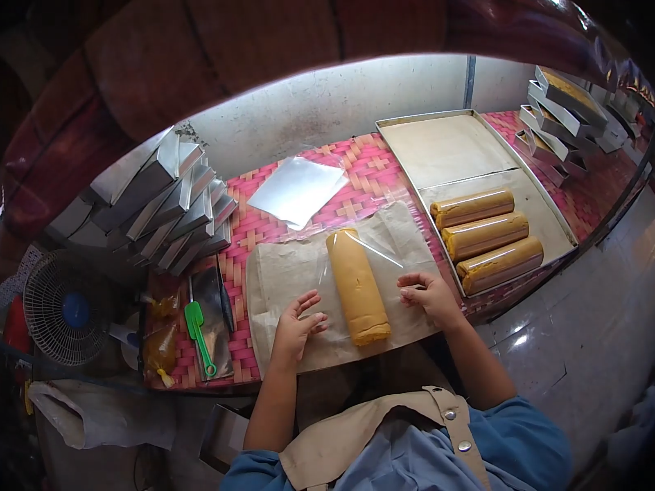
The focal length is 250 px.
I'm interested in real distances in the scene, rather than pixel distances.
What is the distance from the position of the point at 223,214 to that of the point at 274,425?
0.521 m

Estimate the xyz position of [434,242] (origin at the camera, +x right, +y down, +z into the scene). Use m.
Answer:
(0.249, -0.007, 0.545)

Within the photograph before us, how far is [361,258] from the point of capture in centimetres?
47.9

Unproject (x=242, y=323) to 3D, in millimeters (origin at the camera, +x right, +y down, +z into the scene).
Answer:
(-185, 172, 509)

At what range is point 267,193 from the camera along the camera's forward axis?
0.693 metres

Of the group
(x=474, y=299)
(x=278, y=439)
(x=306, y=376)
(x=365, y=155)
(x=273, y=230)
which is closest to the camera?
(x=278, y=439)

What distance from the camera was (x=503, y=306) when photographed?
0.841 m

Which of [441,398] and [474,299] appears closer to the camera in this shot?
[441,398]

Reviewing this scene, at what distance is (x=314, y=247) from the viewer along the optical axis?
1.871 feet

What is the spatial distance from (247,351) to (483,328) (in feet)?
3.439

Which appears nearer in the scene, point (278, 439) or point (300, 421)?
point (278, 439)

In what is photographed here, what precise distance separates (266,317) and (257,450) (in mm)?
272

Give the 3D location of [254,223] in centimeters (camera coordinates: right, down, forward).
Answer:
(-19.4, -5.7, 64.9)

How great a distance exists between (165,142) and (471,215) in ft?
2.251

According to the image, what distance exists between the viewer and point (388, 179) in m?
0.643

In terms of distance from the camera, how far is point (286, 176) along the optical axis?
0.719 meters

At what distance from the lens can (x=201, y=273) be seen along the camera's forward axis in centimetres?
63.7

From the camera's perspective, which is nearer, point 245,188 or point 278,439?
point 278,439

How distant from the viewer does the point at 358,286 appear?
44.4 centimetres

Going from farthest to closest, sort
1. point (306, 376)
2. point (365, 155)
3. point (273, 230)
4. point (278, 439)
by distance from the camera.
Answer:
point (365, 155) > point (273, 230) > point (306, 376) > point (278, 439)

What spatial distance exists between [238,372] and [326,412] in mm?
206

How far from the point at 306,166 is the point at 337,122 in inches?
7.96

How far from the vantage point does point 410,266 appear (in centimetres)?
49.8
